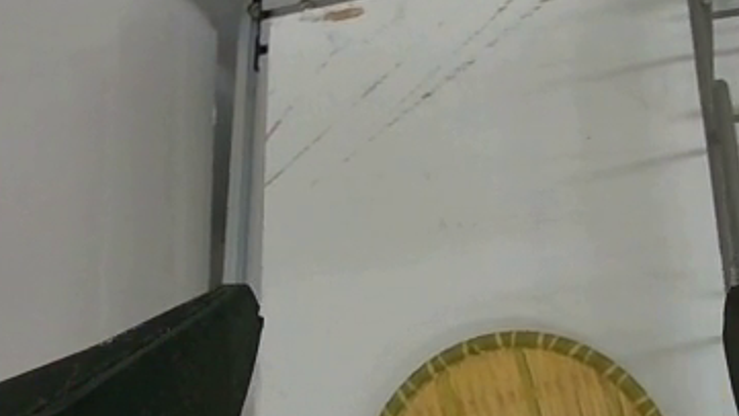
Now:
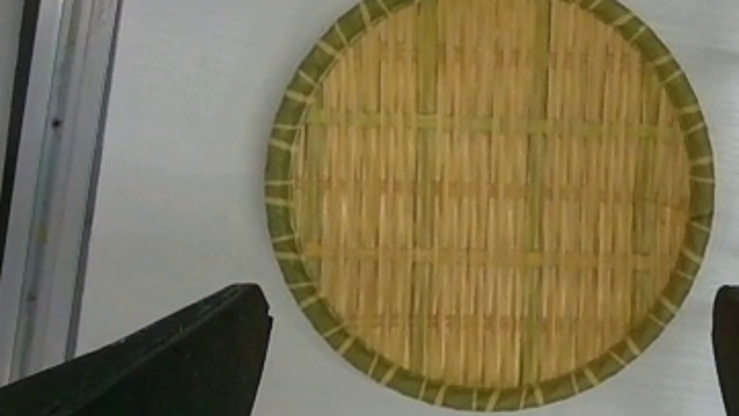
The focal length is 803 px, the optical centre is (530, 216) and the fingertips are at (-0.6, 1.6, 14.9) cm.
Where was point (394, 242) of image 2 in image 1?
out of view
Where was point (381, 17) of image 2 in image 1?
[414, 395]
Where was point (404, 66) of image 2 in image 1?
out of view
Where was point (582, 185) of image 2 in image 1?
out of view
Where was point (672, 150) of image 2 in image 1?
out of view
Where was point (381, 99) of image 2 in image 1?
out of view
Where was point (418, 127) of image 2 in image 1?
out of view
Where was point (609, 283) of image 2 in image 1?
out of view
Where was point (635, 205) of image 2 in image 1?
out of view
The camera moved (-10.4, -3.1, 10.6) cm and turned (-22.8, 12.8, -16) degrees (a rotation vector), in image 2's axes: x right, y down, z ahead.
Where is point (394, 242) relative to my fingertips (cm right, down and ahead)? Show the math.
Match in image 1: out of view, so can't triangulate
Estimated depth ≈ 32.6 cm
Right of the camera = (x − centre x) × depth ÷ focal length = (394 − 530) × 32.6 ÷ 803 = -5.5 cm
Down from the camera = (y − centre y) × depth ÷ focal length = (242 − 216) × 32.6 ÷ 803 = 1.1 cm
Offset = (right, down, depth) − fingertips = (-5.5, 1.1, 32.6) − (-0.6, 1.6, 14.9) = (-4.9, -0.5, 17.7) cm
Would closing now pinch that exact spot? no
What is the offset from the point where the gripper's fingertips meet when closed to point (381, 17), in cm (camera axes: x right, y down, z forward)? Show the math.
Match in image 1: (414, 395)
Lens distortion: small
Corrected for the turn = (414, 395) rotated by (22.8, -12.8, 16) degrees = (219, 6)
Disparity in x = 219 − 381 = -162 px
Pixels from centre = 219 − 530 = -311 px
Depth = (focal length × move right − pixels from centre × move ahead) ÷ disparity = (803 × (-10.4) − (-311) × 10.6) ÷ (-162) = (-8351.2 − (-3296.6)) ÷ (-162) = -5054.6 ÷ (-162) = 31.2 cm
Right of the camera = (x − centre x) × depth ÷ focal length = (381 − 530) × 31.2 ÷ 803 = -5.8 cm
Down from the camera = (y − centre y) × depth ÷ focal length = (17 − 216) × 31.2 ÷ 803 = -7.7 cm
Offset = (right, down, depth) − fingertips = (-5.8, -7.7, 31.2) − (-0.6, 1.6, 14.9) = (-5.2, -9.3, 16.3) cm
Would closing now pinch that exact spot? no
